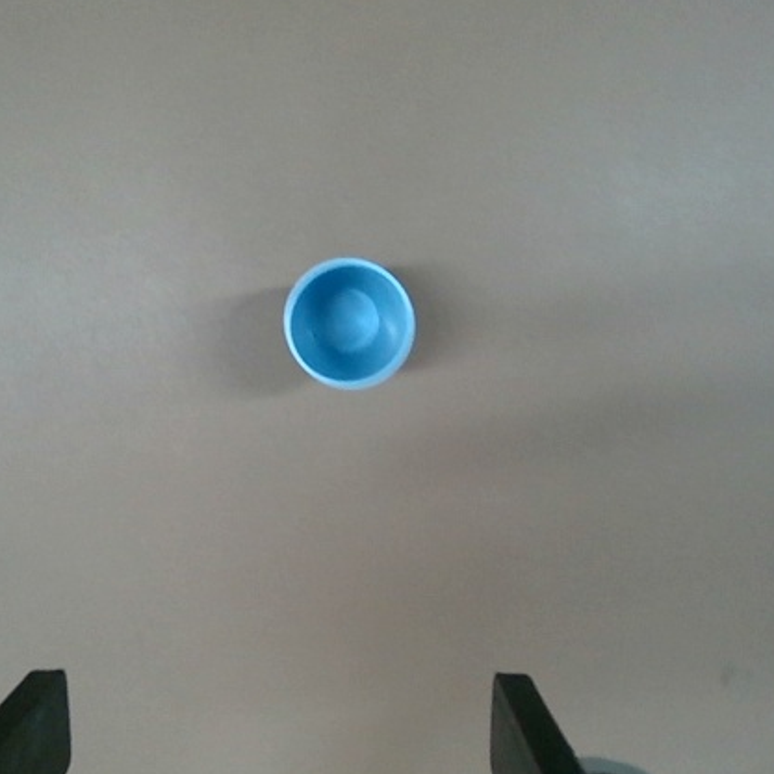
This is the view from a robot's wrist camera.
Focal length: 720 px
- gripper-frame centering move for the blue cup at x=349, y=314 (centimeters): 2.8 to the right / 12.6 up
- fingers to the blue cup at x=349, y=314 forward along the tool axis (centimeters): 38.5
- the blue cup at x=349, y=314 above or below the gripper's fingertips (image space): above
